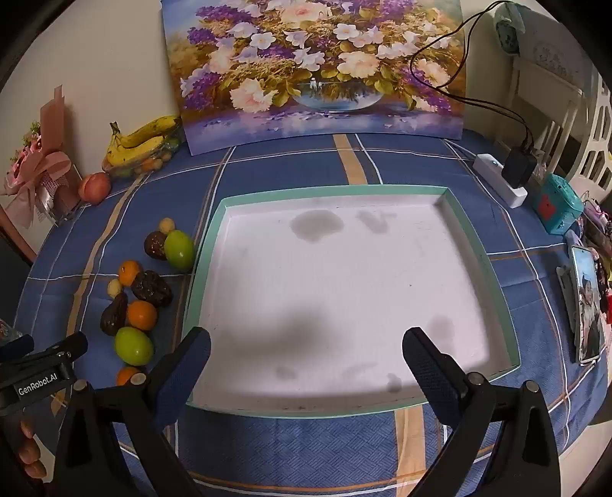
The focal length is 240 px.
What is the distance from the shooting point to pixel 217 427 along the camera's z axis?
6.04 inches

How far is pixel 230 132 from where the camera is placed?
386 mm

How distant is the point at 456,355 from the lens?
16.8cm

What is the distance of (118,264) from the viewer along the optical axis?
0.264 m

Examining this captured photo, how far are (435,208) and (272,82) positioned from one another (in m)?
0.343

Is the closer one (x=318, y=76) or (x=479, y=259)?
(x=479, y=259)

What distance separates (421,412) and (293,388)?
0.110 meters

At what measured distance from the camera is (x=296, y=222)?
27.0 cm

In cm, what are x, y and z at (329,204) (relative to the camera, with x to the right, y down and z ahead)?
(2.9, -7.0, 27.6)

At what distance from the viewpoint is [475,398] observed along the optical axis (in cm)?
5.0

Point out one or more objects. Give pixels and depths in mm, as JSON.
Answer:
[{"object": "white tray", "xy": [474, 236], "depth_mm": 209}, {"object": "blue plaid tablecloth", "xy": [290, 168], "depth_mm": 331}]

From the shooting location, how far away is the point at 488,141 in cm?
40.2

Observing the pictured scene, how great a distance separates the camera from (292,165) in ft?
1.105

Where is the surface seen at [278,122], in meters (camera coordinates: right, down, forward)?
(-0.049, -0.261, 0.380)

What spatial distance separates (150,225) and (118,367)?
0.212m

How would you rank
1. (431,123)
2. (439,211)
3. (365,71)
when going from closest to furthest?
(439,211) → (365,71) → (431,123)

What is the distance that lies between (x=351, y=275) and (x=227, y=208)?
16.8 cm

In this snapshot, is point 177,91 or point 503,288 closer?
point 503,288
